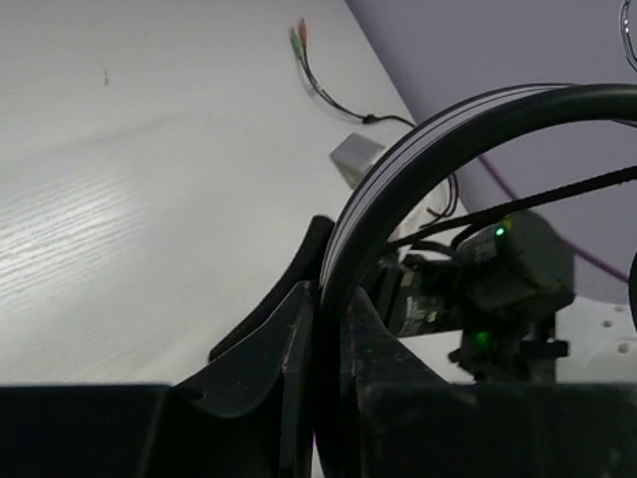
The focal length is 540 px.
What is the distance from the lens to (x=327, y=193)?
651 millimetres

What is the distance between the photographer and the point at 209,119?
573mm

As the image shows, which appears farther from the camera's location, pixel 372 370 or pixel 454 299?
pixel 454 299

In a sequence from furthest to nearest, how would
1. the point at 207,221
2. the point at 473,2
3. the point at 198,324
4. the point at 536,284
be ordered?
1. the point at 473,2
2. the point at 207,221
3. the point at 198,324
4. the point at 536,284

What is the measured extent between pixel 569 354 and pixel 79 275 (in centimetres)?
37.8

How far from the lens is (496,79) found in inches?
29.84

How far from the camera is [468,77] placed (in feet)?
2.562

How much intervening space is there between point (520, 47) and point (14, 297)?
26.36 inches

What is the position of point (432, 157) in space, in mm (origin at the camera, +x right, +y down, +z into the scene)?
(25, -18, 114)

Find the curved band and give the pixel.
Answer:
(458,139)

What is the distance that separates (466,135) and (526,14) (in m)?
0.696

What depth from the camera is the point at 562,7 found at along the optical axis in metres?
0.671

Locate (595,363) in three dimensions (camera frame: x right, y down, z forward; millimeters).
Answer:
(202, 92, 378)

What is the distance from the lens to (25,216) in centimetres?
42.1

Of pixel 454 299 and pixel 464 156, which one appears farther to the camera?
pixel 454 299

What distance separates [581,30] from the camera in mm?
669

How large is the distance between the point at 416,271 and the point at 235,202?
0.252 m

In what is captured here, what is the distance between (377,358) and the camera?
0.090 metres
